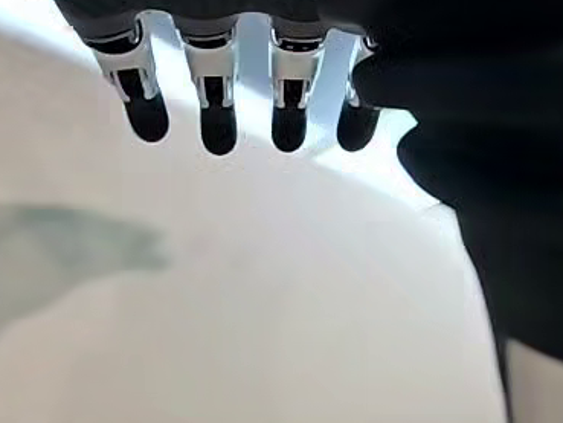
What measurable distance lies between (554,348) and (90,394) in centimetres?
37.5

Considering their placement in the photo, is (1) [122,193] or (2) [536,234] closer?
(2) [536,234]

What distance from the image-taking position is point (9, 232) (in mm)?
365

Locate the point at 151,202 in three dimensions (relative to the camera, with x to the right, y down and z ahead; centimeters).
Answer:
(-11.8, -0.8, 43.2)

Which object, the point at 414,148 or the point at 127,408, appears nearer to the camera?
the point at 414,148

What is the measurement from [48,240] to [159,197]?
0.100 metres

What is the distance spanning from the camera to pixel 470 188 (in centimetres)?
7.0

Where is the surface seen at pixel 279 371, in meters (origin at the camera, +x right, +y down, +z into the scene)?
(-0.002, 0.162, 0.477)

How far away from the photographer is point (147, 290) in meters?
0.416

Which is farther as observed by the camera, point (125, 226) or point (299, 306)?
point (299, 306)

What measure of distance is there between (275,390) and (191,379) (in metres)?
0.092

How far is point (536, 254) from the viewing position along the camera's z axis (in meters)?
0.069

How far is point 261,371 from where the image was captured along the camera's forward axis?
46.5 cm

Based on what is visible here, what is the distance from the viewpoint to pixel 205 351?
0.435 metres

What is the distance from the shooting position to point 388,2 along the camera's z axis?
2.44 inches

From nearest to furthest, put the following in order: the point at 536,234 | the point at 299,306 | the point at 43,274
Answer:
the point at 536,234 < the point at 43,274 < the point at 299,306

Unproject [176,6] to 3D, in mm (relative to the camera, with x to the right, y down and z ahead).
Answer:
(-20, -39, 92)

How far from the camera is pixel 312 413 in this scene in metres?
0.490

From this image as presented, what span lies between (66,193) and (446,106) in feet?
1.261

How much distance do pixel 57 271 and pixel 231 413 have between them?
0.659 feet

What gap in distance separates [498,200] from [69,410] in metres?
0.383

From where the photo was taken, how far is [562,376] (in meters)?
0.080

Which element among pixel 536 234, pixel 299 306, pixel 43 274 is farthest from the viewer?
pixel 299 306
